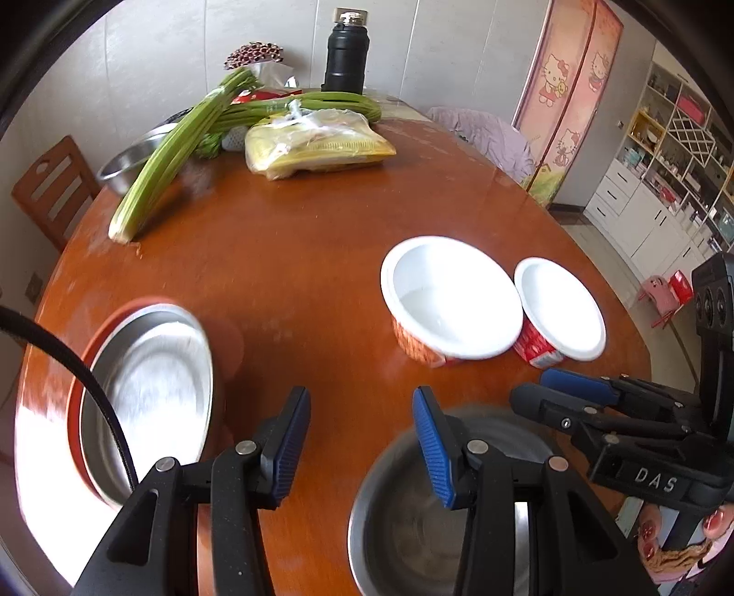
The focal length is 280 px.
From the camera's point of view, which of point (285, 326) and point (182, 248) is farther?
point (182, 248)

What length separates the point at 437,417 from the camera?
9.4 cm

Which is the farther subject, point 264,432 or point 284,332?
point 284,332

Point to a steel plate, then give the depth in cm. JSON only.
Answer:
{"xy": [147, 394], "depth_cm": 14.4}

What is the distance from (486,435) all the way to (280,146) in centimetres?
37.1

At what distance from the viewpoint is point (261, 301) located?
230 millimetres

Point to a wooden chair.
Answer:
(51,193)

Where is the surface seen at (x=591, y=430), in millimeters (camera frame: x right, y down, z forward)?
(101, 49, 88)

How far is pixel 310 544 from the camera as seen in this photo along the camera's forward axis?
133mm

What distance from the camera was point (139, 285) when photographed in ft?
0.736

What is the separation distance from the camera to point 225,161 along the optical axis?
1.245ft

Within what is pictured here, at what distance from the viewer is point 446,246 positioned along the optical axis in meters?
0.218

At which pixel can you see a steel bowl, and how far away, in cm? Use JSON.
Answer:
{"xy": [413, 527], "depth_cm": 14.2}

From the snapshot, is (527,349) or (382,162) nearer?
(527,349)

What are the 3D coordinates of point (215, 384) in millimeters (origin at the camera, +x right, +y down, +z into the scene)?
(-78, 33, 130)

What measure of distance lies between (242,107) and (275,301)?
40.5 cm

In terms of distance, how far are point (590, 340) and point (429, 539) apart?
0.207 metres

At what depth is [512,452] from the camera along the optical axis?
0.477ft

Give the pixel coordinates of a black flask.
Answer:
[347, 53]

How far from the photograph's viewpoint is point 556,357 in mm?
192

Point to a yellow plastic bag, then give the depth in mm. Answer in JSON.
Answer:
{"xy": [317, 142], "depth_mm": 324}

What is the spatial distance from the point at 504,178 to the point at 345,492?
572 mm

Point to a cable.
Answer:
(69, 367)
